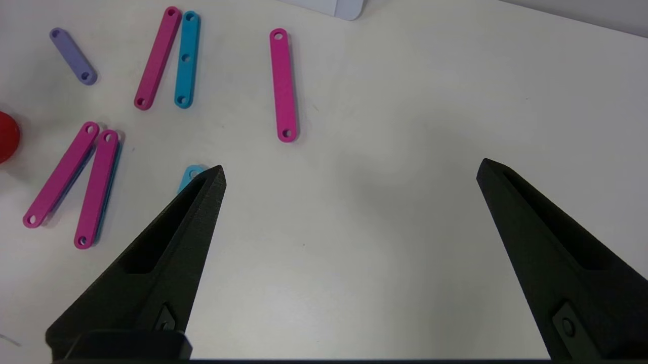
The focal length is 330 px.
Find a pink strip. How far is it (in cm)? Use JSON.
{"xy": [52, 191], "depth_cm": 35.3}
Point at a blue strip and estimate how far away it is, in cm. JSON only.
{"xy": [188, 61], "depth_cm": 37.9}
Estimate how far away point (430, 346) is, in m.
0.307
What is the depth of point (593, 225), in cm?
31.7
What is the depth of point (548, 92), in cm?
34.5
